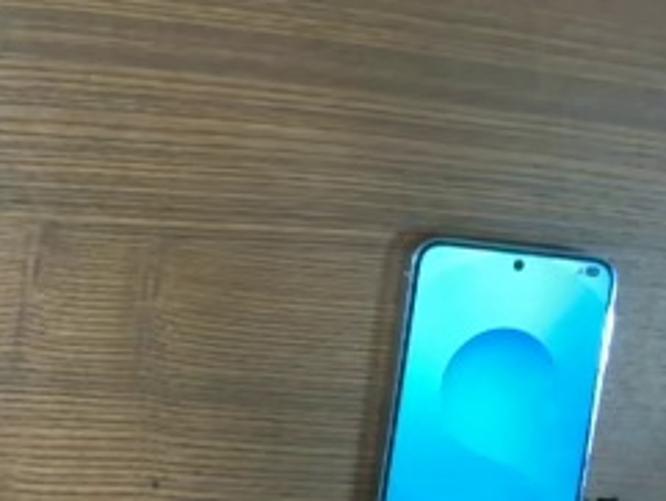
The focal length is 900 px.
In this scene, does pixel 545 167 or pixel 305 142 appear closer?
pixel 305 142

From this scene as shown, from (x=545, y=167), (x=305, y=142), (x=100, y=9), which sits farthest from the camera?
(x=545, y=167)

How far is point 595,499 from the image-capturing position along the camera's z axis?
1.071 feet

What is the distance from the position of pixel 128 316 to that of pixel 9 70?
3.20 inches

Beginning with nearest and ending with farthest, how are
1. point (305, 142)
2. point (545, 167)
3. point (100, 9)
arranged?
1. point (100, 9)
2. point (305, 142)
3. point (545, 167)

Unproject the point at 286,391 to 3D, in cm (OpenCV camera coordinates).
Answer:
(-1.6, 4.4, 28.7)

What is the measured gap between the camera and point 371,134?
0.287m

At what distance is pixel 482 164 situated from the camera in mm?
301

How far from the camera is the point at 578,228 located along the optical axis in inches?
12.41

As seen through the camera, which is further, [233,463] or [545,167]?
[545,167]

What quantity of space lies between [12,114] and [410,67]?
0.124 metres

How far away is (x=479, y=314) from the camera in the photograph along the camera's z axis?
297 mm

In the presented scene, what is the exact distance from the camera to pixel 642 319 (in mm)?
327

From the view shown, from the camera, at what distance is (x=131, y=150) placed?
262mm

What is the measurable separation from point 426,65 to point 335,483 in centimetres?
13.7

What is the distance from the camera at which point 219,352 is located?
278 millimetres

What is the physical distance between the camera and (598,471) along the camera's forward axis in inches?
12.91

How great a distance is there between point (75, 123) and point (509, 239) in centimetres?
14.5

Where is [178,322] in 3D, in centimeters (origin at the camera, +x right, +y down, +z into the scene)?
(-4.8, 2.2, 27.2)

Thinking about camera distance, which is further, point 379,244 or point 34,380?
point 379,244

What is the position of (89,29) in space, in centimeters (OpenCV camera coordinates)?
(-7.1, -6.5, 25.4)

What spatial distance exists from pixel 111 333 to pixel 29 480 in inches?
2.01

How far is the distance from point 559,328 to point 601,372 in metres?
0.022
